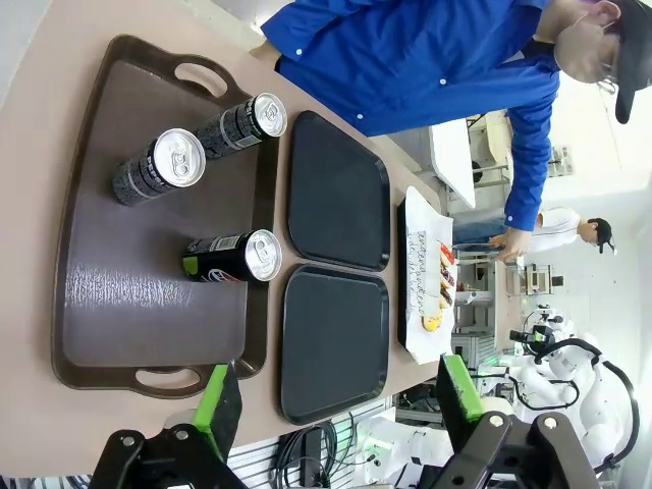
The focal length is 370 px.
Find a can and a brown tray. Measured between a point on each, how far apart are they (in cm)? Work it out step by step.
Can: pixel (248, 257), depth: about 34.7 cm
Brown tray: pixel (129, 315), depth: about 36.1 cm
Difference in the image plane: about 15.4 cm
Depth difference = 36.1 - 34.7 = 1.4 cm
Distance = sqrt(difference in the image plane^2 + depth difference^2) = sqrt(15.4^2 + 1.4^2) = 15.5 cm
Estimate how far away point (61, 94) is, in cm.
29.9
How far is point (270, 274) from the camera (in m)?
0.373
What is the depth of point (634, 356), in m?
3.299
